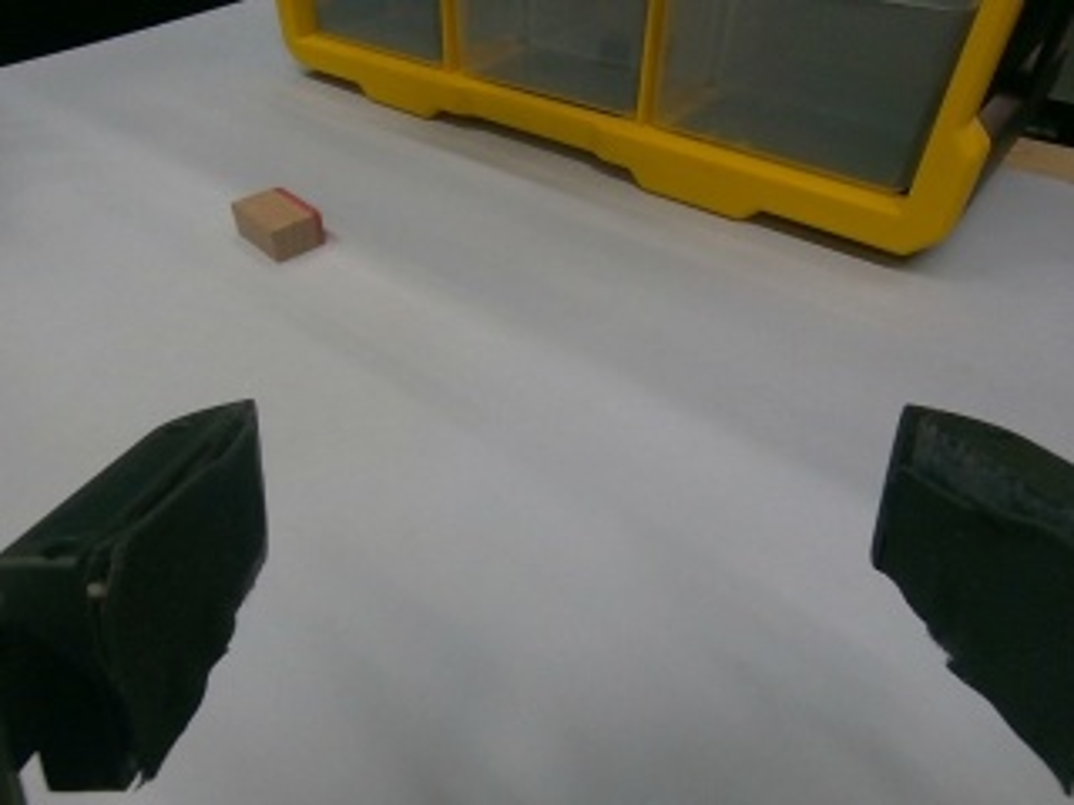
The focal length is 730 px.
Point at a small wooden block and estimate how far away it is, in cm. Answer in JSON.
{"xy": [276, 223], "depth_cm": 30.0}
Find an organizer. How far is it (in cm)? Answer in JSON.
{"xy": [780, 109], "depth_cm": 28.9}
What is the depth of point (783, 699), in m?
0.160
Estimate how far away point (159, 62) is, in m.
0.515
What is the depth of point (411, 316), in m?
0.273
